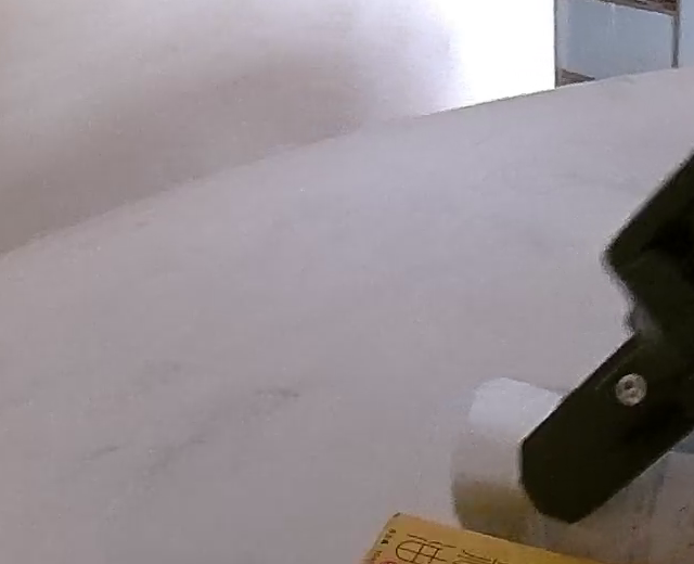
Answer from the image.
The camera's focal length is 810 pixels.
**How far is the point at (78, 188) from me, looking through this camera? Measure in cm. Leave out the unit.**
98.0

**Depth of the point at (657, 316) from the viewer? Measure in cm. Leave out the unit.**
9.0

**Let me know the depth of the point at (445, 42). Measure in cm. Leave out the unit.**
115.5

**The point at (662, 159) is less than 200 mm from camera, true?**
no

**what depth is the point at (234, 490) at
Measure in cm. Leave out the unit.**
20.9

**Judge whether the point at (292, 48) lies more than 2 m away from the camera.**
no

